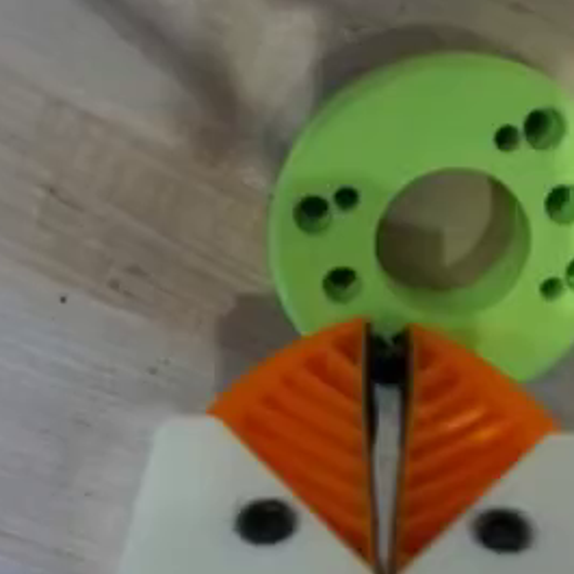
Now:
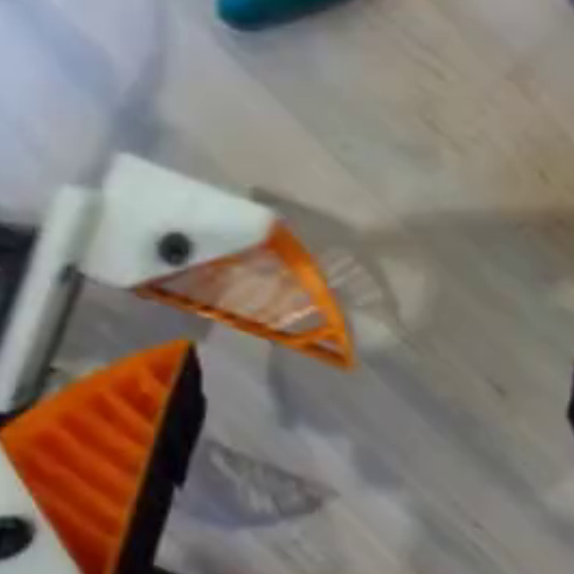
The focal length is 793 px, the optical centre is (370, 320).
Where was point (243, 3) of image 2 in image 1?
out of view
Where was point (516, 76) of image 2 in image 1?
out of view
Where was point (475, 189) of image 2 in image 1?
out of view
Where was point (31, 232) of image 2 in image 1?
out of view
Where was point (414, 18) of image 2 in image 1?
out of view
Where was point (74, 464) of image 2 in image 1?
on the gripper
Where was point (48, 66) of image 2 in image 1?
out of view
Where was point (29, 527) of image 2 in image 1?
on the gripper
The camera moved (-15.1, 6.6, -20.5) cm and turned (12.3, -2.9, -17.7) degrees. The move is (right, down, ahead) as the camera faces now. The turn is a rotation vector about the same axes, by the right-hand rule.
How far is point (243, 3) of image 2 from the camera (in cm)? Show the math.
Same point in image 1: out of view, so can't triangulate
Depth ≈ 38.5 cm
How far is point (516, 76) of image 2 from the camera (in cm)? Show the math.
Same point in image 1: out of view, so can't triangulate
Depth ≈ 40.7 cm
